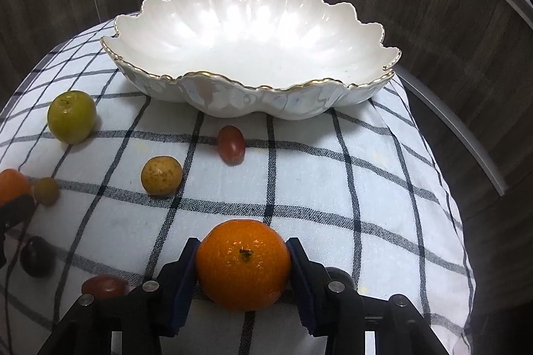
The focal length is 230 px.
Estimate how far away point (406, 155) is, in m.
0.16
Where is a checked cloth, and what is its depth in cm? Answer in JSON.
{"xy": [353, 181], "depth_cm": 15.2}
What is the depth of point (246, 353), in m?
0.10
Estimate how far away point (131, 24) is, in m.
0.18
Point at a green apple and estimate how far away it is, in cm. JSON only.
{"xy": [73, 112], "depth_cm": 13.7}
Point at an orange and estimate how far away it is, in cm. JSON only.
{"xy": [242, 259], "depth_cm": 9.0}
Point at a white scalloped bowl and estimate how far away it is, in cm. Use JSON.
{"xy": [230, 50], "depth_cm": 22.7}
